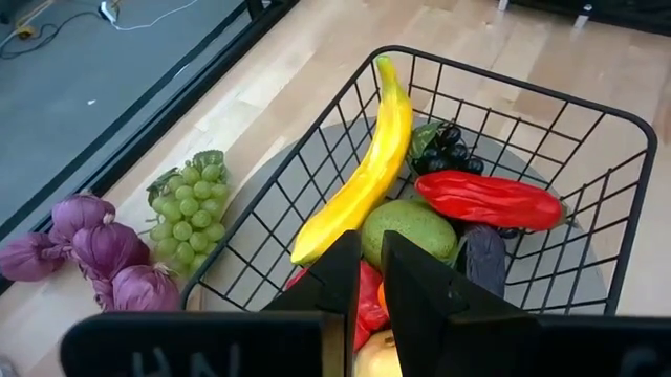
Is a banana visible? Yes
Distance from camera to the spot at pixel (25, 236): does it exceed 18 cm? Yes
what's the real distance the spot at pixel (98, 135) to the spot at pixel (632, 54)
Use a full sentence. Going straight from the spot at pixel (98, 135) to the spot at pixel (632, 54) covers 206.2 cm.
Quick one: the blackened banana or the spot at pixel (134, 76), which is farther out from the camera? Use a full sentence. I can't see the blackened banana here.
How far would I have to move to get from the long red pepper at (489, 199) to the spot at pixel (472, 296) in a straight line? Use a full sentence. Measured in 3D, the distance from the long red pepper at (489, 199) to the spot at pixel (472, 296) is 22.9 cm.
